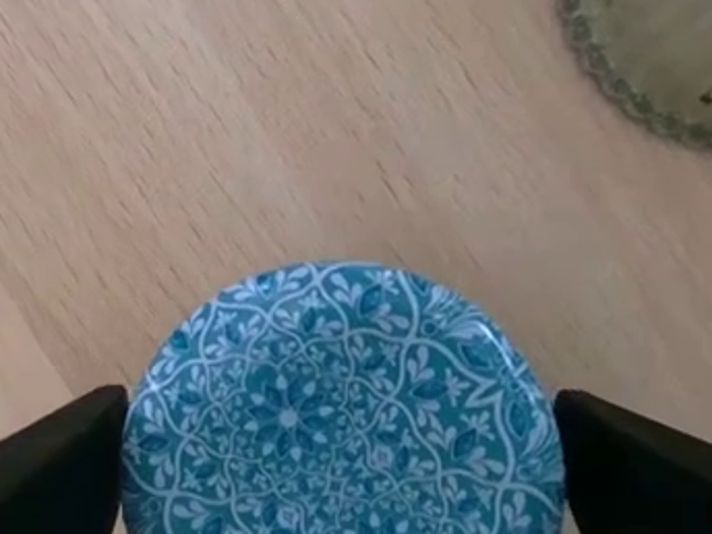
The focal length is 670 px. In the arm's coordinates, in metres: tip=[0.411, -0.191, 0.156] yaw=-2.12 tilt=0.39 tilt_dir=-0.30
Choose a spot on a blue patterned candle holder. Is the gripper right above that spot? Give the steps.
Blue patterned candle holder: pixel (344, 472)
Spot straight below the gripper: (348, 420)
Error right in the picture: about -0.001 m
Error up in the picture: about -0.003 m
Picture right, in the arm's axes = (cos(yaw), sin(yaw)) = (cos(-2.12), sin(-2.12)) = (-0.522, -0.853)
Picture up, in the arm's axes = (-sin(yaw), cos(yaw)) = (0.853, -0.522)
Move = error right * picture right + error up * picture up = -0.001 * (-0.522, -0.853) + (-0.003) * (0.853, -0.522) = (-0.002, 0.002) m
Goal = tip + move = (0.411, -0.191) + (-0.002, 0.002) = (0.409, -0.189) m
Distance to move = sqrt((-0.002)^2 + 0.002^2) = 0.003 m
Lined up (within 0.02 m)? 0.003 < 0.02, so yes
